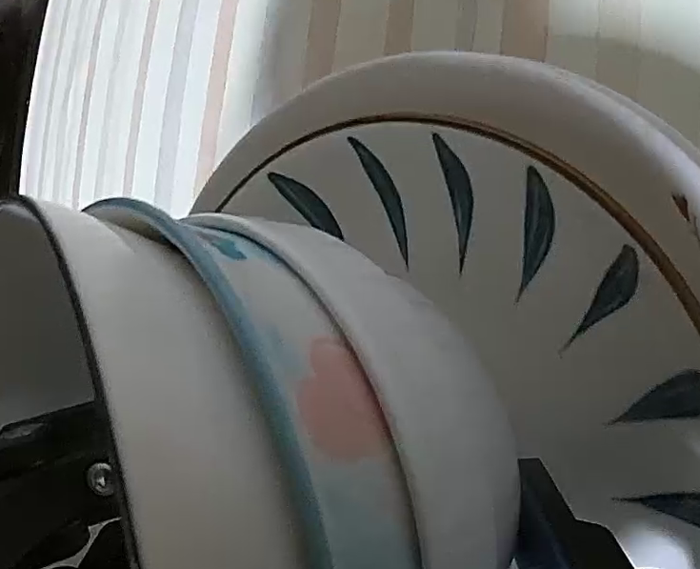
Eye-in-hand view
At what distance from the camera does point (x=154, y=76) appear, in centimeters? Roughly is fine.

about 27 cm

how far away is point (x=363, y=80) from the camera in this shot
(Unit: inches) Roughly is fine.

about 5 in

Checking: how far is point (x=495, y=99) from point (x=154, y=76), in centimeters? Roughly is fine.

about 21 cm

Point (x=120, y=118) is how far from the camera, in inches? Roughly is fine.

about 11 in

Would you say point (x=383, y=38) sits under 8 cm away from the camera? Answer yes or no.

no

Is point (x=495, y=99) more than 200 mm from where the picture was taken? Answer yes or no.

no

